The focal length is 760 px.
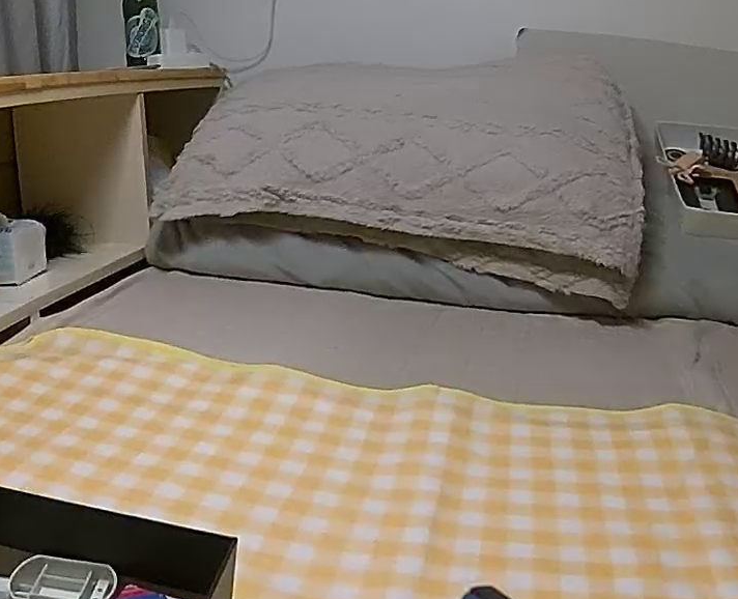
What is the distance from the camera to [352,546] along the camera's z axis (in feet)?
1.777

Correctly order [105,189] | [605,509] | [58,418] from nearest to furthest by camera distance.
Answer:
[605,509], [58,418], [105,189]

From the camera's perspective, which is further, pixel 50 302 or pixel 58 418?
pixel 50 302

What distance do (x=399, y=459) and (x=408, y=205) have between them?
0.494 m

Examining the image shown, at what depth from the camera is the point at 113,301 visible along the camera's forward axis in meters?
1.011

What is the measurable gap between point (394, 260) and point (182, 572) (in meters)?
0.744

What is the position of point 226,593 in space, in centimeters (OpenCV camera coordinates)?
(-7.8, 16.6, 40.9)

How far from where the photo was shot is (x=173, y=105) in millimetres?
1404

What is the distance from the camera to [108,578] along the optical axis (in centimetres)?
42.0

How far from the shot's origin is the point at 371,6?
4.577ft

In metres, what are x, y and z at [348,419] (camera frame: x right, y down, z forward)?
(-0.019, 0.116, 0.746)

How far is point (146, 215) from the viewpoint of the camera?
1206 mm

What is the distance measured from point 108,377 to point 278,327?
0.258m

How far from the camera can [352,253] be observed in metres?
1.126

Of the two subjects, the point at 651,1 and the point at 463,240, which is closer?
the point at 463,240

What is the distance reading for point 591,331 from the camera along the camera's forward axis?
1.025 m

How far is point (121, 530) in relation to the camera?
0.424 meters

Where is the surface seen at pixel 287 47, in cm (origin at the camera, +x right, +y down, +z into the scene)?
(-14.2, -49.3, 144.5)

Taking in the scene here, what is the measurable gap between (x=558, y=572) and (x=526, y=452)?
18.7cm

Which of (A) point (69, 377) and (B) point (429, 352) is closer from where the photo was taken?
(A) point (69, 377)

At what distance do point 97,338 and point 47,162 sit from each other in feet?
1.715

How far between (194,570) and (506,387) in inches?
19.42

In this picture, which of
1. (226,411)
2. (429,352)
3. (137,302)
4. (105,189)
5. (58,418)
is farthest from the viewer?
(105,189)
